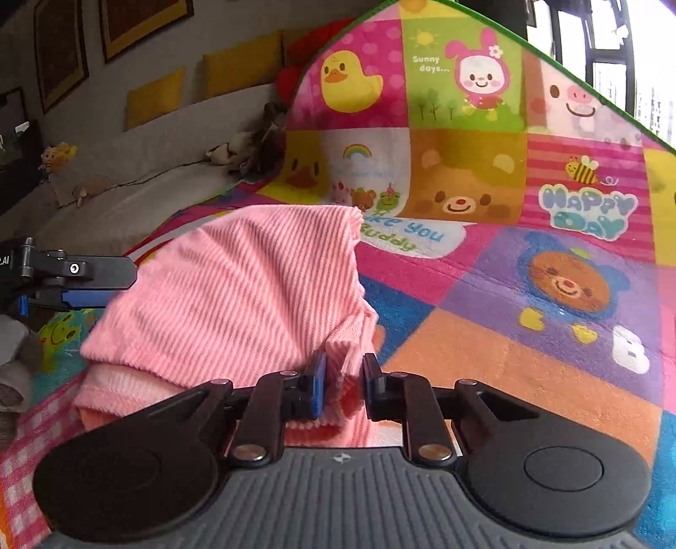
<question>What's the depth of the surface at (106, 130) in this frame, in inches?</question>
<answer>52.7 inches</answer>
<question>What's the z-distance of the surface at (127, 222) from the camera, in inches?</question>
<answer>31.1 inches</answer>
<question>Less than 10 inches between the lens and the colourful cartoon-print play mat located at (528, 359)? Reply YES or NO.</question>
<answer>YES</answer>
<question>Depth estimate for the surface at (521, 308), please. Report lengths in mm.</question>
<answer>213 millimetres</answer>
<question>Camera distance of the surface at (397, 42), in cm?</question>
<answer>38.9 centimetres</answer>
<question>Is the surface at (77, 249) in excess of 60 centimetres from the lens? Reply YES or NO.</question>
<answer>YES</answer>
